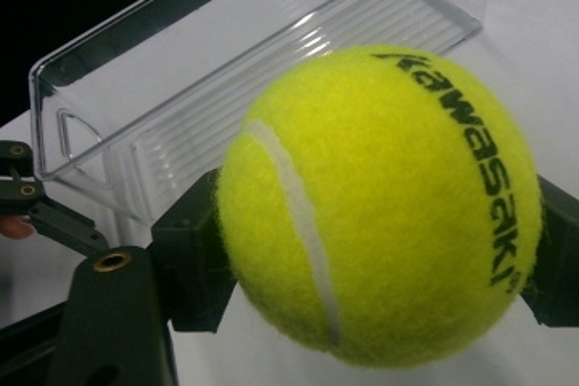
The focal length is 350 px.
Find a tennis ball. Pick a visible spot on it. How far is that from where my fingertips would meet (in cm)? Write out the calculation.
Where the fingertips would meet: at (368, 213), depth ≈ 11.2 cm
Tennis ball: at (377, 193), depth ≈ 4.3 cm
Forward = object depth - fingertip depth = 4.3 - 11.2 = -6.9 cm
Right of the fingertips ≈ -0.4 cm
Down from the fingertips ≈ -0.6 cm
Distance = sqrt(forward^2 + right^2 + down^2) = sqrt((-6.9)^2 + (-0.4)^2 + (-0.6)^2) = 6.9 cm
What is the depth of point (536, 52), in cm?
21.0
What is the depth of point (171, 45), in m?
0.311
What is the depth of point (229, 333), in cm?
17.7
